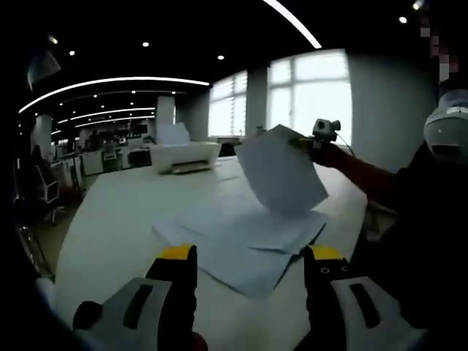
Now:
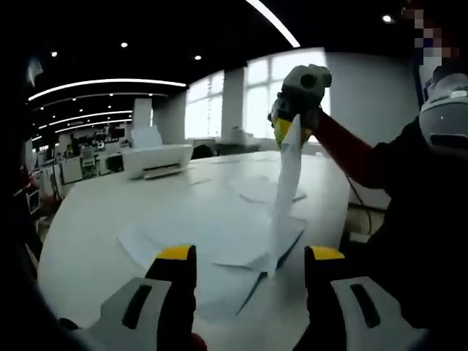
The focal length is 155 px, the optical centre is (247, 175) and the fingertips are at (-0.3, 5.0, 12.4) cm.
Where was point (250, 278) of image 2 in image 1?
[283, 260]
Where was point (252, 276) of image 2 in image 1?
[284, 259]
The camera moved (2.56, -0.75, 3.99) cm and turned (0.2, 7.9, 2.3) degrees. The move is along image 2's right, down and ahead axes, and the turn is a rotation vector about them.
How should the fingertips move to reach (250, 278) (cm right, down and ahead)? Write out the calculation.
Same point in image 1: (283, 260)
Lens distortion: too large to triangulate
Depth by eye: about 18.6 cm
Right of the camera: about 0.4 cm
Down from the camera: about 14.7 cm
Offset = (right, down, depth) - fingertips = (0.4, 14.7, 18.6) - (-0.3, 5.0, 12.4) = (0.7, 9.7, 6.2) cm
If I closed now, would that point be between the fingertips? no
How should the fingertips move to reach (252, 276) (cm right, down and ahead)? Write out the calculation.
Same point in image 1: (284, 259)
Lens distortion: too large to triangulate
Depth by eye: about 18.9 cm
Right of the camera: about 0.8 cm
Down from the camera: about 14.7 cm
Offset = (right, down, depth) - fingertips = (0.8, 14.7, 18.9) - (-0.3, 5.0, 12.4) = (1.1, 9.7, 6.5) cm
If I closed now, would that point be between the fingertips? no
